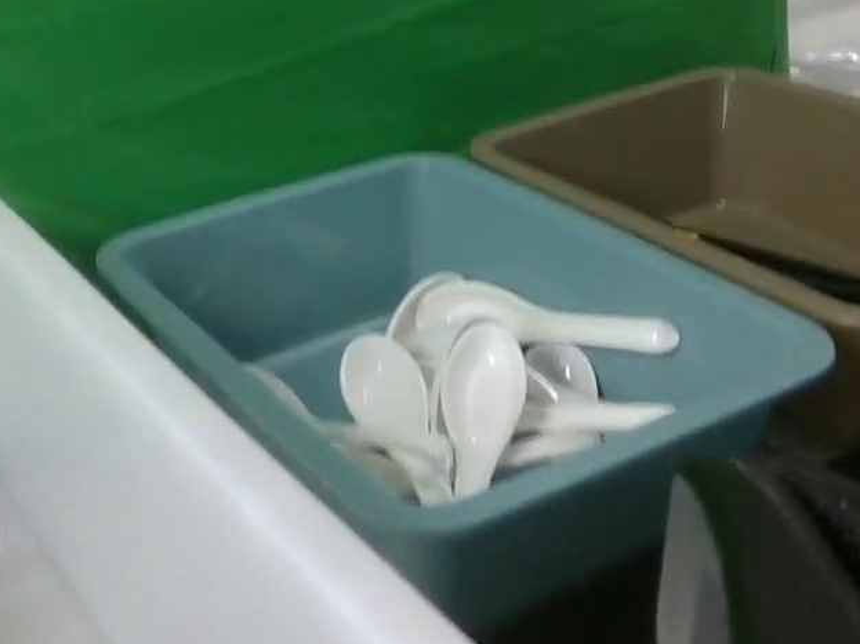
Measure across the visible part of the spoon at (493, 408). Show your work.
Real size ≈ 3.9 cm
Edges: (442, 412), (522, 407)
Apparent size = √((522 - 442)² + (412 - 407)²) = 80 px
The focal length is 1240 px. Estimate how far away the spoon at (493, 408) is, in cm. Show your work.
Depth = focal length · real size / apparent size = 1240 · 3.9 / 80 = 60.5 cm
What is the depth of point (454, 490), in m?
0.572
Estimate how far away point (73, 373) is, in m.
0.479
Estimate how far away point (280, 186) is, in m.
0.713
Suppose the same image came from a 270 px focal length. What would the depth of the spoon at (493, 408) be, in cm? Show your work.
Depth = focal length · real size / apparent size = 270 · 3.9 / 80 = 13.2 cm
